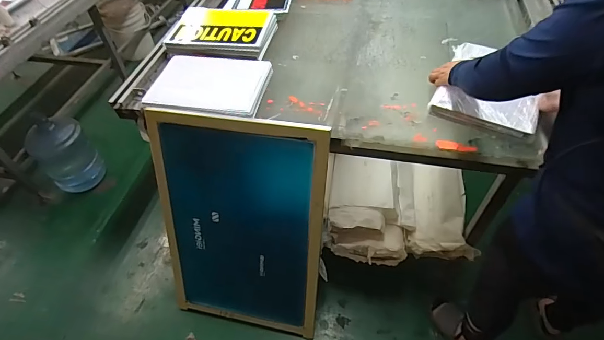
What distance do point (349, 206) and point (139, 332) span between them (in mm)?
1013

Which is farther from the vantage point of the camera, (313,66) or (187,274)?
(187,274)

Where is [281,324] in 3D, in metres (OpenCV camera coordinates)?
(-0.082, 0.610, 1.416)

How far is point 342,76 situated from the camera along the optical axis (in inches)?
46.54

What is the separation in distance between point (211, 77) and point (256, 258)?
66.7 cm

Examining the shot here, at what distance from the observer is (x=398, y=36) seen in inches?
52.12

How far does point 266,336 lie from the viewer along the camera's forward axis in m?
1.44

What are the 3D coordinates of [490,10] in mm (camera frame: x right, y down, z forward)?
(752, -640, 1427)

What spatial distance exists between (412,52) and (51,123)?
1.66m

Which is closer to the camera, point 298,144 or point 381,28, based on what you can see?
point 298,144

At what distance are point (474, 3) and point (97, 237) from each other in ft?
6.63

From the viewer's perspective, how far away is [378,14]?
144.1 cm

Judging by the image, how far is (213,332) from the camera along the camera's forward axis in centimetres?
145.3

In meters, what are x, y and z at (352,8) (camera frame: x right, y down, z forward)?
(0.212, -0.688, 1.488)

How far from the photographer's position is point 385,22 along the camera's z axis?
1393 millimetres

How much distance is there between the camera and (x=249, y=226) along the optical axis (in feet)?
4.14

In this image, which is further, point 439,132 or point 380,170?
point 380,170

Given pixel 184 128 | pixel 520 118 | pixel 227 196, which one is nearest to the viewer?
pixel 520 118

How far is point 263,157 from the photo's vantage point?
113.6 centimetres

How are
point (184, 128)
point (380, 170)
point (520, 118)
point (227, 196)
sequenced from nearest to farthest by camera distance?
1. point (520, 118)
2. point (184, 128)
3. point (227, 196)
4. point (380, 170)

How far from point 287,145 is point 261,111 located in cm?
13.1

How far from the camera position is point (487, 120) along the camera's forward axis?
96.0cm

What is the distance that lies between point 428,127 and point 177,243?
0.96 m
